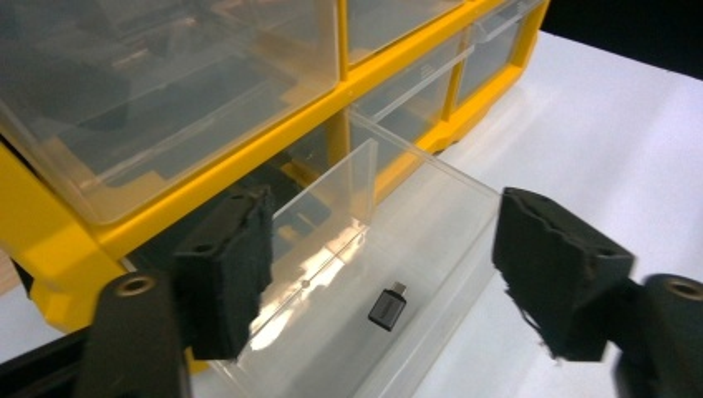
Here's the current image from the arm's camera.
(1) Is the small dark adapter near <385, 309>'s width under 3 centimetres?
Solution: yes
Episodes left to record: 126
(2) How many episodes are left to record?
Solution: There are 126 episodes left to record.
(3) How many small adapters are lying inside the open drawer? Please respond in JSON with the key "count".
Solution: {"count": 1}
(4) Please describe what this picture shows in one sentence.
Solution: A dark two-fingered gripper is positioned over an open transparent drawer of a yellow-framed storage cabinet, and a small dark adapter lies inside the drawer.
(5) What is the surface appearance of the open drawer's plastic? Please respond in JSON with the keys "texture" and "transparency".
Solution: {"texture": "smooth and glossy", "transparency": "see-through"}
